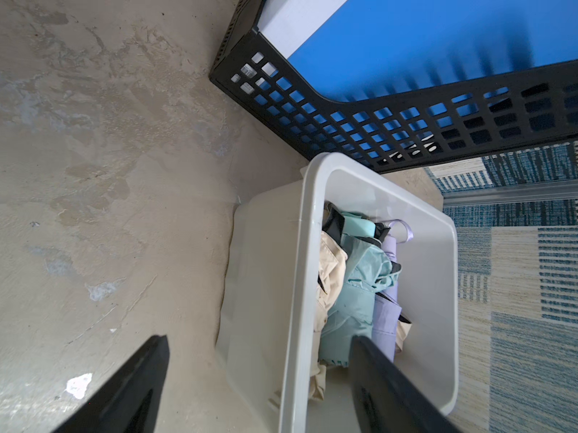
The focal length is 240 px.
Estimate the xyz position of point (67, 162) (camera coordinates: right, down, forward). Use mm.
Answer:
(-182, -41, 177)

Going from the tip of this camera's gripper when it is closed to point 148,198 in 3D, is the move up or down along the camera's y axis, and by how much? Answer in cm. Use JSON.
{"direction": "up", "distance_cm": 6.5}

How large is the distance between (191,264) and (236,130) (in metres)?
0.160

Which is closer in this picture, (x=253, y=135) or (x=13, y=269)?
(x=13, y=269)

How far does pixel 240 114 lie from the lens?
0.297 metres

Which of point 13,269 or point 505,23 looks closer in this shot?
point 13,269

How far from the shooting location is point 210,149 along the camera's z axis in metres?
0.266

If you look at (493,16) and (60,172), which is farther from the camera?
(493,16)

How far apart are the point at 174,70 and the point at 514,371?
85.3 cm

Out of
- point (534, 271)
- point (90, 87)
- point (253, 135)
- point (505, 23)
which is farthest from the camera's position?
point (534, 271)

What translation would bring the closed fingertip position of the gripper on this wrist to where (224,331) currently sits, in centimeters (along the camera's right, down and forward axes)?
(-5.8, 6.5, 15.4)

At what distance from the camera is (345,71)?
25.5 cm

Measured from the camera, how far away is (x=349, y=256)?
270mm

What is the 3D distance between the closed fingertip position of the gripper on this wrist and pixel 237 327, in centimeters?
14.0

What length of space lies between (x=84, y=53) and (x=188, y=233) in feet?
0.577

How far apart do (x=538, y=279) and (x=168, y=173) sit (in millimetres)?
827

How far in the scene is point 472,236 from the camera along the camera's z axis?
765mm

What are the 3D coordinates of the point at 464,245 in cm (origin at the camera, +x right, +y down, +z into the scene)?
(50.1, 7.7, 76.9)

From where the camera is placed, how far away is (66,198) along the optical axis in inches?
6.93

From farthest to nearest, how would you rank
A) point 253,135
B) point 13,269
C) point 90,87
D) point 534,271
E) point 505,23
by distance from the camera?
point 534,271 > point 253,135 > point 505,23 > point 90,87 > point 13,269

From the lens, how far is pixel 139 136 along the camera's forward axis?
21.5cm

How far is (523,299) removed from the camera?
0.644 metres

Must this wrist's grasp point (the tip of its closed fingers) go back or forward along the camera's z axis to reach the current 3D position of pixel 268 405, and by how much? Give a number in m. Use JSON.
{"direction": "forward", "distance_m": 0.065}

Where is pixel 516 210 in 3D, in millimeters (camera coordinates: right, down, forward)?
(600, -17, 722)

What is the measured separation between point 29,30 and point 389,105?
31.9 centimetres

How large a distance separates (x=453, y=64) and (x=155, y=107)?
29.3 centimetres

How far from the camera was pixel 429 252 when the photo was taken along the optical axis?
35.4 cm
